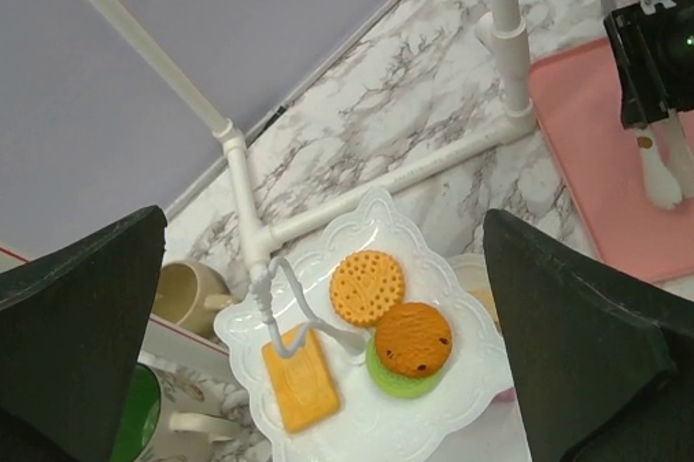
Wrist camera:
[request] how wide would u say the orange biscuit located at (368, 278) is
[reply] 4.7 centimeters
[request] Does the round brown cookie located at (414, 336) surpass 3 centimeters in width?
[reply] Yes
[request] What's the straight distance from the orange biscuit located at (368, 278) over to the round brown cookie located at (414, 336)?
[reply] 4.8 centimeters
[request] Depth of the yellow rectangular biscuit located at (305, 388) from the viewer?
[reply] 31.6 centimeters
